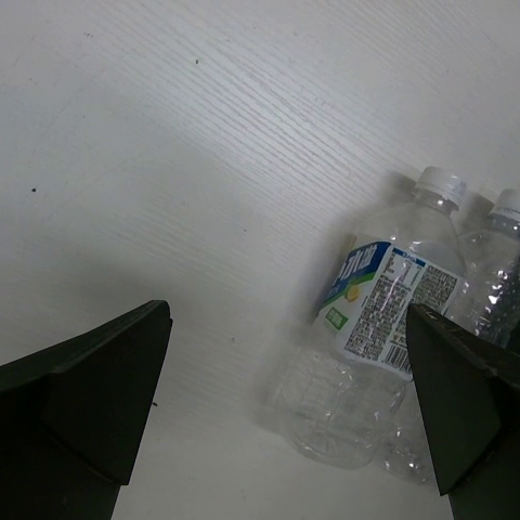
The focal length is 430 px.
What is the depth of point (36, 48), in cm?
23.0
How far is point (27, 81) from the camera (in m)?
0.231
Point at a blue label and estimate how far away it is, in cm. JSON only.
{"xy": [363, 262], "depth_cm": 25.9}
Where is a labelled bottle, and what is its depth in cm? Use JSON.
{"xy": [343, 389], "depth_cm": 26.1}
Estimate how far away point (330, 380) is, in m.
0.314
